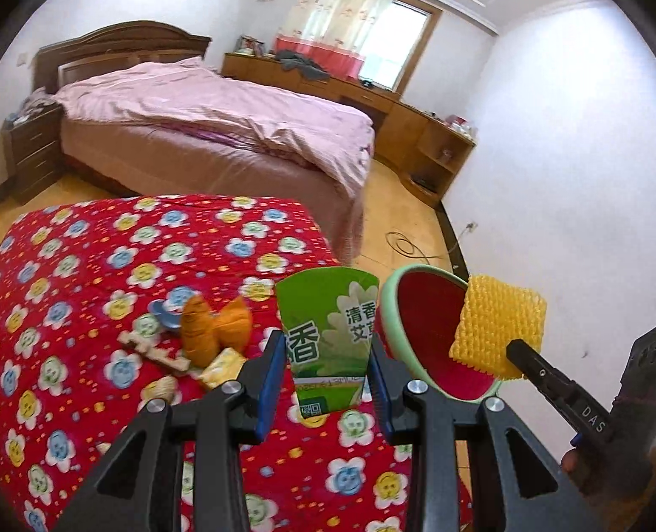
Q: From where this photo was taken, how far away is the surface at <487, 111> in cm?
A: approx. 183.1 cm
Q: Checking: how far is the surface at <325, 76> from my camera right now in cm?
A: approx. 250.8 cm
Q: Relative to the surface at <434, 397>, how far back does the surface at <401, 448> sit in cm?
A: approx. 13.0 cm
Q: dist the surface at <325, 76> to the surface at <178, 311> in cm?
A: approx. 323.8 cm
